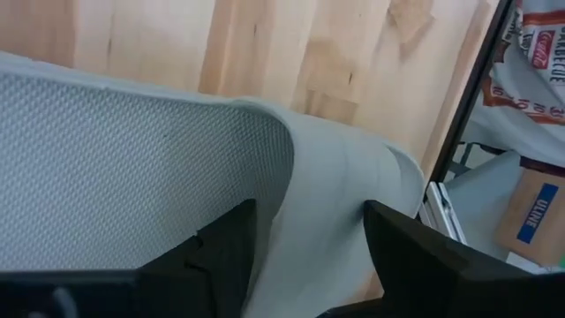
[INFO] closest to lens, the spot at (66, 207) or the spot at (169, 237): The spot at (66, 207).
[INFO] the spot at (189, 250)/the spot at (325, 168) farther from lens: The spot at (325, 168).
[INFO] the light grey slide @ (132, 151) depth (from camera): 9.7 cm.
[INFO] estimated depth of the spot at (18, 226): 8.6 cm.
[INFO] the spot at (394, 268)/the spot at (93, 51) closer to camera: The spot at (394, 268).
